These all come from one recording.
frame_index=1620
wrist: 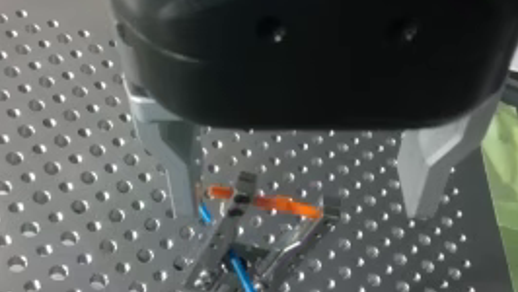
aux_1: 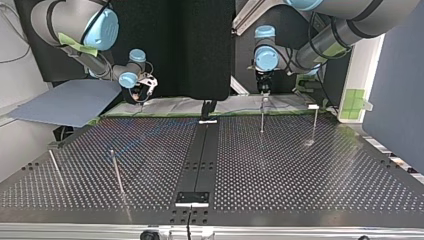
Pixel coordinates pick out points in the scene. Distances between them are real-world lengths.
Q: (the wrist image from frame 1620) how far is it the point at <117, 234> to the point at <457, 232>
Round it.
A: 23 cm
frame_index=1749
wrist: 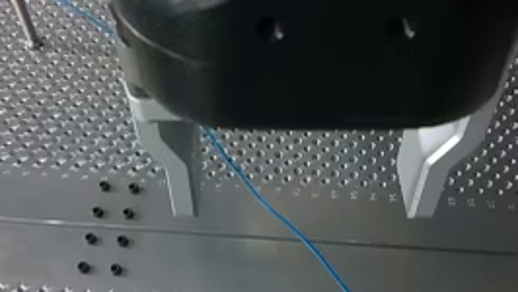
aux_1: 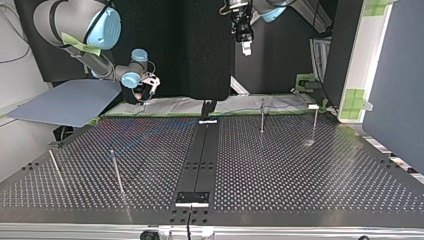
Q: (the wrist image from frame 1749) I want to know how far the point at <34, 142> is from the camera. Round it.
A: 63 cm
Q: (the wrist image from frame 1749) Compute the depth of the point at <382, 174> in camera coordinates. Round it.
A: 62 cm
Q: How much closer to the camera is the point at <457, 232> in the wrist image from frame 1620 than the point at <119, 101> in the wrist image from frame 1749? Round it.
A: 26 cm
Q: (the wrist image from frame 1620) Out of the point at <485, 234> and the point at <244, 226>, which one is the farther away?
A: the point at <485, 234>
